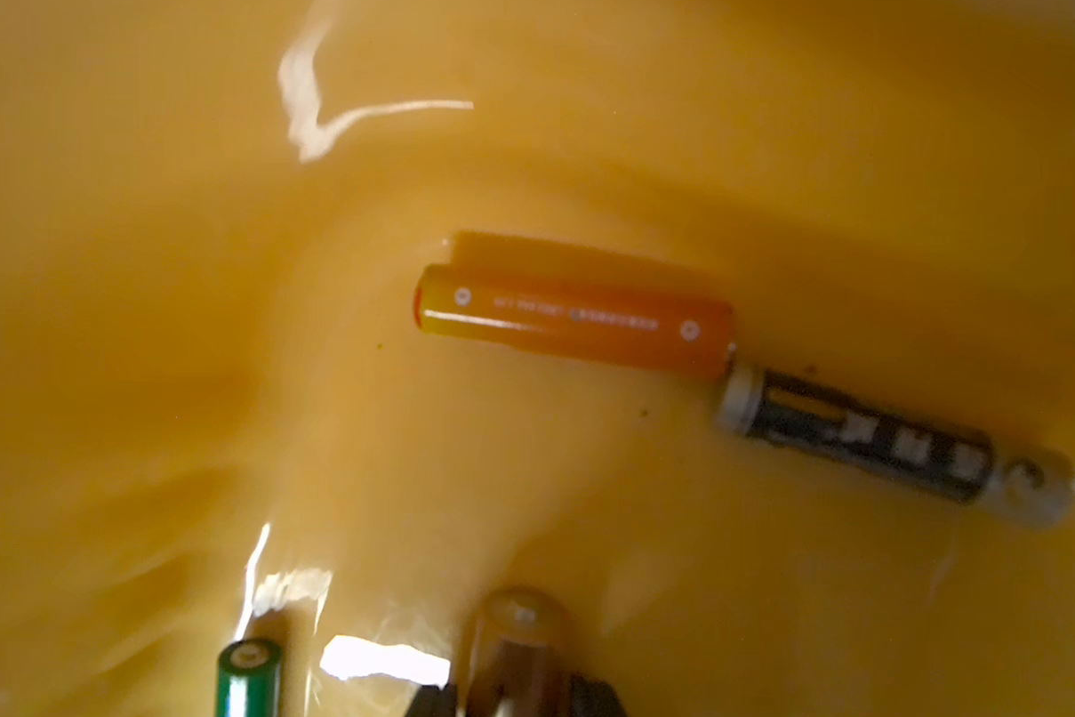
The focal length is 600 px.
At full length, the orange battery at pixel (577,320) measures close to 0.043 m.
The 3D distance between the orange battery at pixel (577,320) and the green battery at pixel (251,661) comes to 0.077 m.
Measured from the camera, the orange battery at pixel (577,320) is 0.082 m away.
